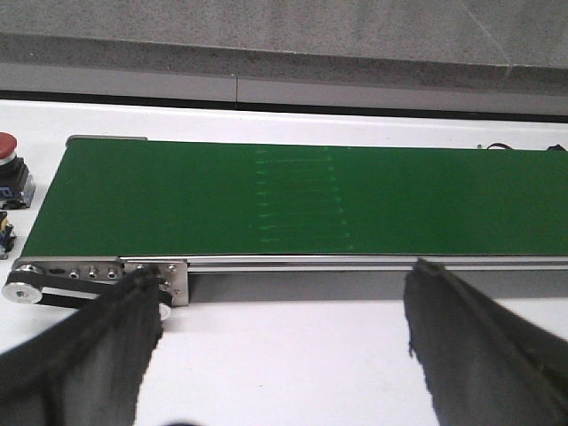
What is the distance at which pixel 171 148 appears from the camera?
44.8 centimetres

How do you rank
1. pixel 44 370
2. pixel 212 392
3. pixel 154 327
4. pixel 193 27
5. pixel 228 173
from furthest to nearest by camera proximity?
pixel 193 27
pixel 228 173
pixel 212 392
pixel 154 327
pixel 44 370

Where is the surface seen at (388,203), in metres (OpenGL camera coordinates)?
(0.100, -0.010, -0.419)

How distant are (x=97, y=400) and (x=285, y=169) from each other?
36.8 centimetres

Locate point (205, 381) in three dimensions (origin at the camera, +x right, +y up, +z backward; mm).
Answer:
(-64, -152, -355)

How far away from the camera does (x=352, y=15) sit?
66.3 cm

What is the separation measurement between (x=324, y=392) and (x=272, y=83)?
1.319 feet

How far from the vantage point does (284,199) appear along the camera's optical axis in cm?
41.2

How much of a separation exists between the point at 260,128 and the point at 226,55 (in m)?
0.10

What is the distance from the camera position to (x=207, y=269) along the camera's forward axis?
1.198 ft

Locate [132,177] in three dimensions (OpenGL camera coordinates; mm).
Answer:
(-144, 15, -414)

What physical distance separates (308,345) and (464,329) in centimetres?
31.6

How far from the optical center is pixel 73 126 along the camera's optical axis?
0.56 meters

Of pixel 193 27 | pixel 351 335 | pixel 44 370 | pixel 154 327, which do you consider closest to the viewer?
pixel 44 370

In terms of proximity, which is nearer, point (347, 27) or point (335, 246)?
point (335, 246)

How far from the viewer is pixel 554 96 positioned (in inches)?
25.59

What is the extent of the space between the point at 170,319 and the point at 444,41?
0.52 metres

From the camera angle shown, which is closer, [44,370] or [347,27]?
[44,370]

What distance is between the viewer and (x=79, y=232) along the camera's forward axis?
1.188ft

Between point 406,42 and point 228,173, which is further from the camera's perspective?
point 406,42

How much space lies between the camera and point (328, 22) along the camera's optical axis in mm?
636

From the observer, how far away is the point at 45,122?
0.56m

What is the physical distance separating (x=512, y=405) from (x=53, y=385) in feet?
0.24
